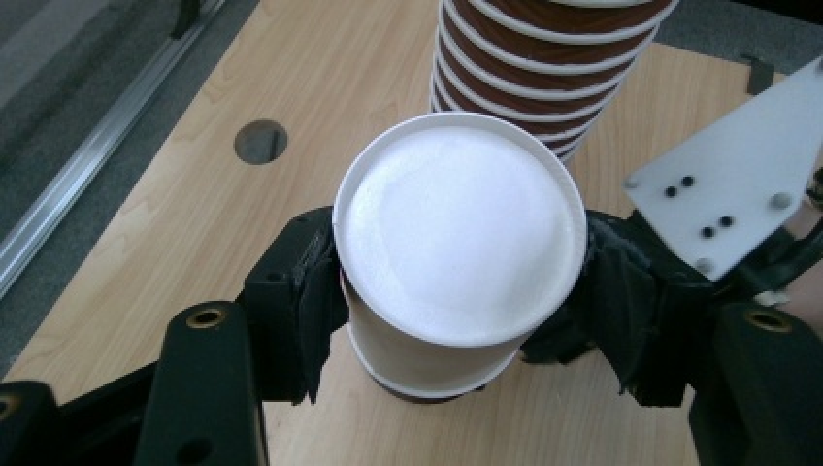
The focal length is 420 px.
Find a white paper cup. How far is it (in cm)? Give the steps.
Pixel: (459, 220)
Opposite edges: (344, 270), (585, 232)
Size in pixels = √((585 - 344)² + (270 - 232)²) = 244 px
Real size ≈ 5.1 cm
Distance from the camera = focal length × real size / size in pixels = 420 × 5.1 / 244 = 8.8 cm
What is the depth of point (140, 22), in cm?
135.7
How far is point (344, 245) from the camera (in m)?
0.088
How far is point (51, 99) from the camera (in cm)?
123.1
